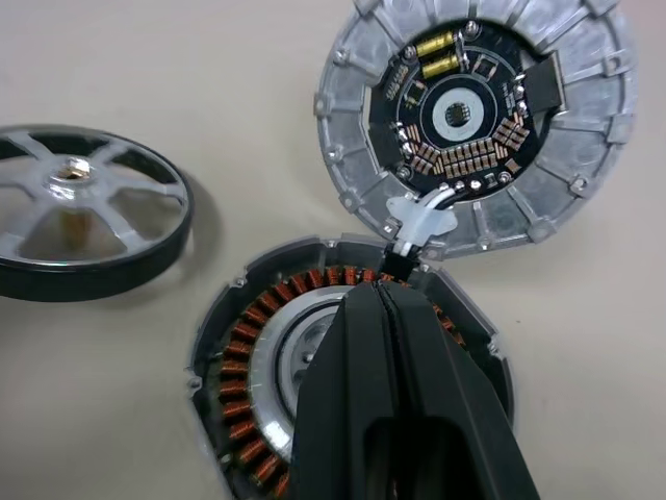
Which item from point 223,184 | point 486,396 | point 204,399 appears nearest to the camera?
point 486,396

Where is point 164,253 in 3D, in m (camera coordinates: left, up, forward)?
(0.057, -0.001, 0.143)

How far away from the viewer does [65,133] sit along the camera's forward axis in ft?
0.54

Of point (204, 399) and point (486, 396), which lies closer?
point (486, 396)

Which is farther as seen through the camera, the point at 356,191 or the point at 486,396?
the point at 356,191

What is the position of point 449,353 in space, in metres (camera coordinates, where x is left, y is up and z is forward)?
(-0.020, -0.017, 0.068)

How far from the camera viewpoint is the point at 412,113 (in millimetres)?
136

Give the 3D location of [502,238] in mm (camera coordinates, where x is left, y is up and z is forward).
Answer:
(-56, 4, 133)

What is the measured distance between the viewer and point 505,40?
12.1cm

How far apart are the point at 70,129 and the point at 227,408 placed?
0.13 m

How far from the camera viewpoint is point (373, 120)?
0.14 meters

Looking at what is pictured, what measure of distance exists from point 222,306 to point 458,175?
8.8cm

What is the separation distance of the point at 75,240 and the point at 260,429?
10.7cm

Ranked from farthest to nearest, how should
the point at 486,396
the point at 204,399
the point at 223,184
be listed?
1. the point at 223,184
2. the point at 204,399
3. the point at 486,396

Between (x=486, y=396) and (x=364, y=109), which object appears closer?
(x=486, y=396)

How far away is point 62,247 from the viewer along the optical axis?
0.16 meters

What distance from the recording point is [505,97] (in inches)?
4.94

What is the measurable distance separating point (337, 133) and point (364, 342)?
0.298 feet

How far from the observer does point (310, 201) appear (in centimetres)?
19.2

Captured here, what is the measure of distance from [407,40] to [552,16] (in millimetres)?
40

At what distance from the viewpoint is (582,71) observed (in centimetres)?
11.3

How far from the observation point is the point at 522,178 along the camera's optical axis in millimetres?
127

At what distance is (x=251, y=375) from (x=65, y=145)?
122mm
